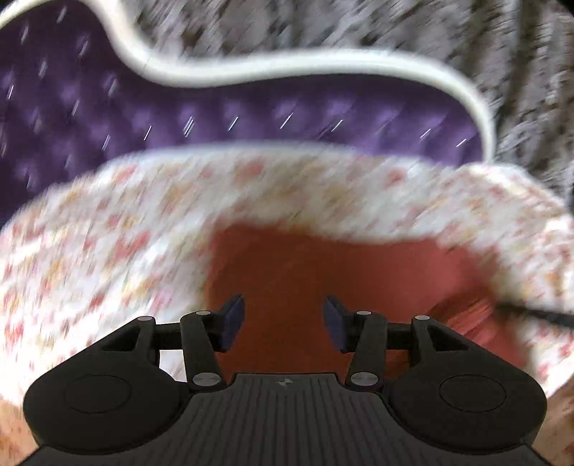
Looking through the camera, the spot at x=453, y=243 is about 307 mm away.
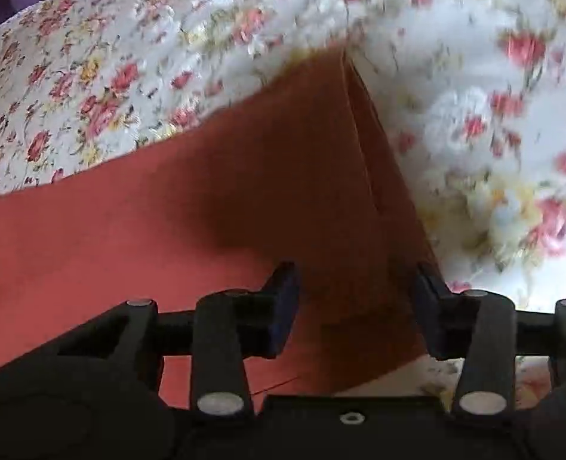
Looking through the camera, the spot at x=393, y=4 is about 222 mm away.
